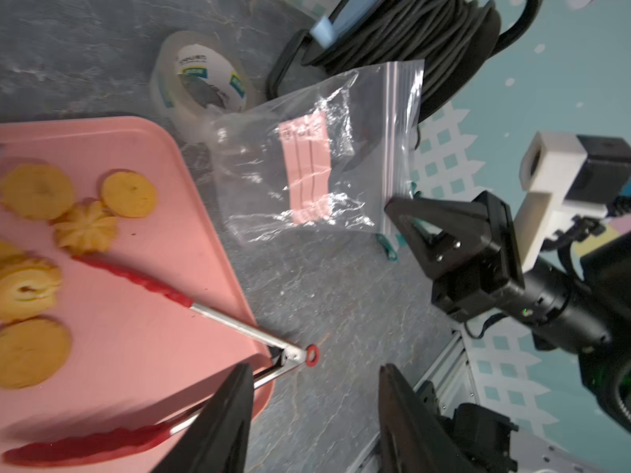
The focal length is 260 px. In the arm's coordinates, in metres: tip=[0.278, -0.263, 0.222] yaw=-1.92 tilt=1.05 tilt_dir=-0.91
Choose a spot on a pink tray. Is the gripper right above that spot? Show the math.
Pink tray: at (153, 357)
Going straight down, the gripper lands at: (156, 352)
Offset right in the picture ≈ -0.002 m
Offset up in the picture ≈ -0.003 m
Picture right, in the arm's axes = (cos(yaw), sin(yaw)) = (cos(-1.92), sin(-1.92)) = (-0.342, -0.940)
Picture up, in the arm's axes = (-sin(yaw), cos(yaw)) = (0.940, -0.342)
Move = offset right × picture right + offset up × picture up = -0.002 × (-0.342, -0.940) + (-0.003) × (0.940, -0.342) = (-0.002, 0.003) m
New position = tip + move = (0.278, -0.263) + (-0.002, 0.003) = (0.276, -0.260) m
Length of the move = √((-0.002)² + 0.003²) = 0.004 m
Lined up (within 0.02 m)? 0.004 < 0.02, so yes
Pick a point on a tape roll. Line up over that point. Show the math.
Tape roll: at (198, 76)
Going straight down, the gripper lands at: (156, 352)
Offset right in the picture ≈ -0.011 m, ignoring height (the point only appears right of the landing spot because of the viewpoint)
Offset up in the picture ≈ 0.290 m
Picture right, in the arm's axes = (cos(yaw), sin(yaw)) = (cos(-1.92), sin(-1.92)) = (-0.342, -0.940)
Picture up, in the arm's axes = (-sin(yaw), cos(yaw)) = (0.940, -0.342)
Move = offset right × picture right + offset up × picture up = -0.011 × (-0.342, -0.940) + 0.290 × (0.940, -0.342) = (0.276, -0.089) m
New position = tip + move = (0.278, -0.263) + (0.276, -0.089) = (0.554, -0.352) m
Length of the move = √(0.276² + (-0.089)²) = 0.290 m
Lined up before the move (within 0.02 m)? 0.290 ≥ 0.02, so no
